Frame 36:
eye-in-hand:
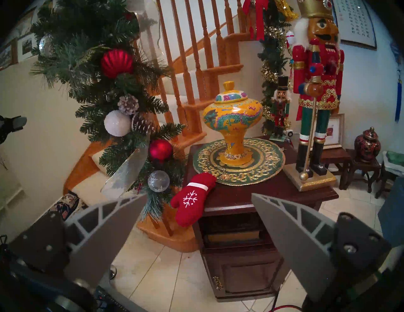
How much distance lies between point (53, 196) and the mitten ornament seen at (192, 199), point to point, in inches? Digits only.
69.8
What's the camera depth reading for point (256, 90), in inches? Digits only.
39.9
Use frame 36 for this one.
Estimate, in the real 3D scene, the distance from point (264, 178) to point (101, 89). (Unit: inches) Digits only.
16.7
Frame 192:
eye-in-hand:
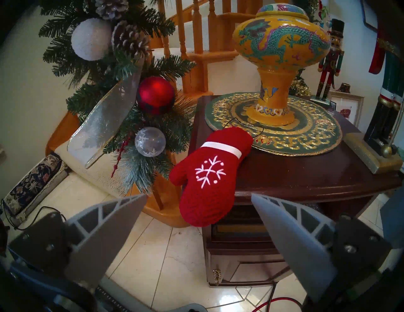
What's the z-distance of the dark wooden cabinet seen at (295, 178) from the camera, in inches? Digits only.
6.5
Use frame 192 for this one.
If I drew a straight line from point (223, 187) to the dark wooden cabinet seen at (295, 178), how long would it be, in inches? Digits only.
3.6
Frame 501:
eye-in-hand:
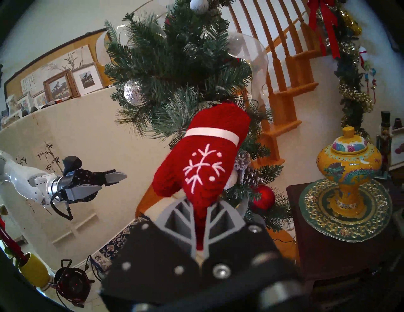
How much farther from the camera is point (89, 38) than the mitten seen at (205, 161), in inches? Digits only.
48.9
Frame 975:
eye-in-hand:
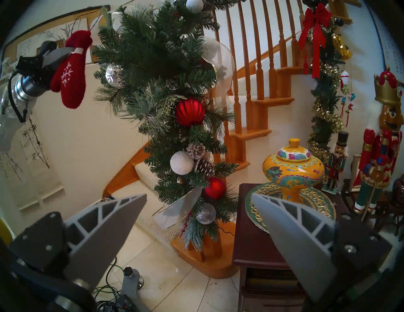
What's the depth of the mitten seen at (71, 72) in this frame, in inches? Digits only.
7.3
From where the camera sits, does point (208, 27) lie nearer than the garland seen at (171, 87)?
No
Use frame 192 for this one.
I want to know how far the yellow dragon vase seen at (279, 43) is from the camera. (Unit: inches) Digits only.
6.3
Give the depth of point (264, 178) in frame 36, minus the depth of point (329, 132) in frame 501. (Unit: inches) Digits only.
-20.6
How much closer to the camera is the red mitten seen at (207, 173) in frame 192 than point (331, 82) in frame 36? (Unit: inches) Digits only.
2.5
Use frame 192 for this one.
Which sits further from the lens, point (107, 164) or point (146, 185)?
point (107, 164)
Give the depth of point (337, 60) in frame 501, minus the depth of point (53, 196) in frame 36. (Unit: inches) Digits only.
-25.0
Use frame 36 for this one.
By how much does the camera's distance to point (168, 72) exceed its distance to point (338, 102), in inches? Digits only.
7.7
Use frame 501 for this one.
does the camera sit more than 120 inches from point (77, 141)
No
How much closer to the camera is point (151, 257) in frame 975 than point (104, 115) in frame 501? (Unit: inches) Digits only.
14.4
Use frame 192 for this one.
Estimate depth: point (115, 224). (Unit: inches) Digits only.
2.9
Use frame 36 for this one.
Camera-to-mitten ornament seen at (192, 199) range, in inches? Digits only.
11.7
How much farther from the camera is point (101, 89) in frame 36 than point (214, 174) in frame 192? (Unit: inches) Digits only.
6.9
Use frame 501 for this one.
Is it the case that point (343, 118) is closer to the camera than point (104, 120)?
Yes
